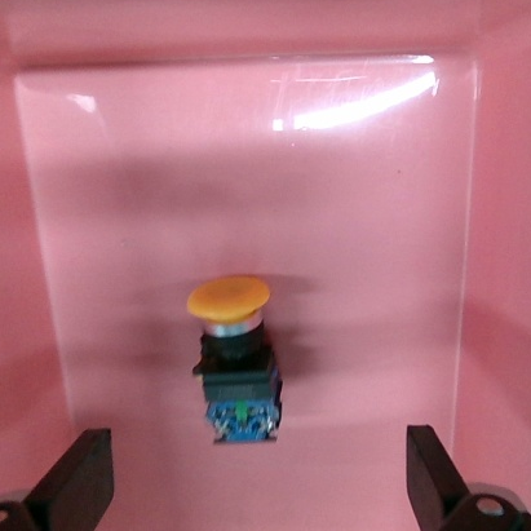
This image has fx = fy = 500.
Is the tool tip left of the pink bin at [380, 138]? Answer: Yes
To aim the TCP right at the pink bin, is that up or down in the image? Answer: up
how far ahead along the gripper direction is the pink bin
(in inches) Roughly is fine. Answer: 3
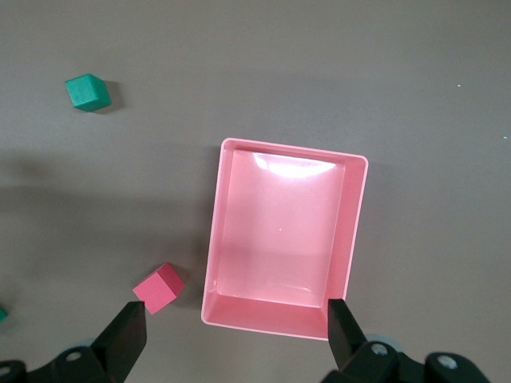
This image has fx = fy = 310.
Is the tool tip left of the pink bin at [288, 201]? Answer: Yes
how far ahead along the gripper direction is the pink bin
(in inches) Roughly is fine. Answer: 17
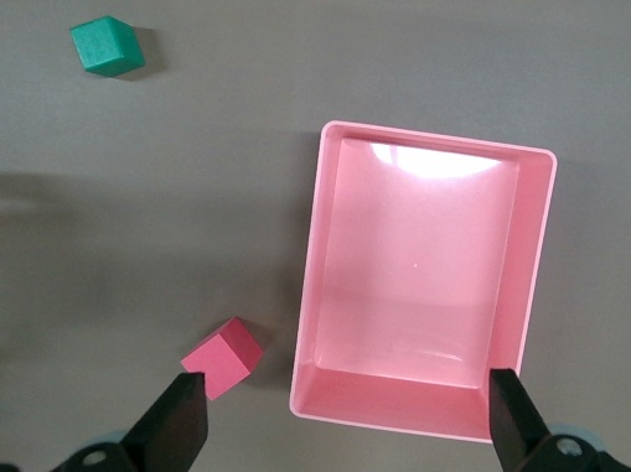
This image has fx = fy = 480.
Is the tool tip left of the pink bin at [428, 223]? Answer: Yes
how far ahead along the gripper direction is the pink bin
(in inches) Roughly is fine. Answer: 17
